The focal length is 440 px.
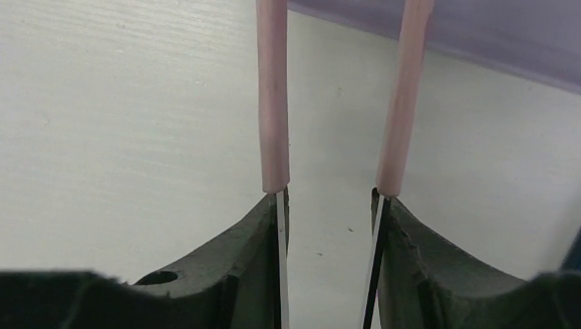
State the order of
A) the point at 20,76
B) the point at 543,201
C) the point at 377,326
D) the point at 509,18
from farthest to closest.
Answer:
the point at 377,326 → the point at 543,201 → the point at 20,76 → the point at 509,18

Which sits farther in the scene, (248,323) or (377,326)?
(377,326)

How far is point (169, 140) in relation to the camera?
18.4 centimetres

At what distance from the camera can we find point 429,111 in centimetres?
17.2

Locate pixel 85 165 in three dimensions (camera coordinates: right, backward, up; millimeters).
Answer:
(-85, -191, 0)

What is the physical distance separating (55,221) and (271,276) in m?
0.142

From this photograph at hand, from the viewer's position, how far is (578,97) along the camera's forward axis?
16.6cm

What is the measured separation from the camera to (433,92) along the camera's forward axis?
0.168 meters

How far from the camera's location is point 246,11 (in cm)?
15.5

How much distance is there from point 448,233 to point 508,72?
83mm

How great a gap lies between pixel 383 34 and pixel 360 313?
0.154 m

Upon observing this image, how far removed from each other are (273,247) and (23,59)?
0.126m

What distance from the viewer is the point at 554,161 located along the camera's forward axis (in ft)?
0.599

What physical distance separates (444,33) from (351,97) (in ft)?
0.139

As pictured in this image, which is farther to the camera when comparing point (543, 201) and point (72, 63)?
point (543, 201)

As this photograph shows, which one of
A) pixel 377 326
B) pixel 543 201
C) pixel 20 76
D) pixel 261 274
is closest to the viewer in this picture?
pixel 261 274

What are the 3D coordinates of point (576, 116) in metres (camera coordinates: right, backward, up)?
(0.121, -0.171, 0.020)

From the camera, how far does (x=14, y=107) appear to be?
0.178 meters

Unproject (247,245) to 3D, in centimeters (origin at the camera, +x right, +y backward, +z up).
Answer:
(-0.9, -9.5, -1.7)

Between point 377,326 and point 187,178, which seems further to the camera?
point 377,326

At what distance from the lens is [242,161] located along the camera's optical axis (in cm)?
18.8

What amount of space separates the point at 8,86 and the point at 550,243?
24.9 centimetres

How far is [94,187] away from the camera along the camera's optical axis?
0.197 meters
